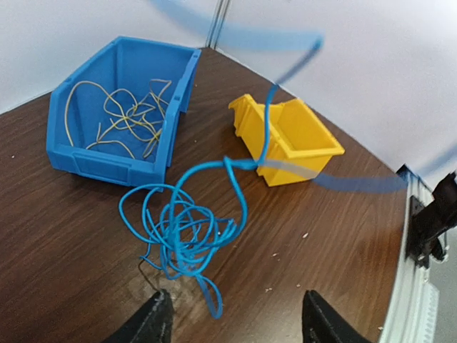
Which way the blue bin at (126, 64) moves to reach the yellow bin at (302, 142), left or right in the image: right.
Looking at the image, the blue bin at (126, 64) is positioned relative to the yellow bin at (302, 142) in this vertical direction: up.
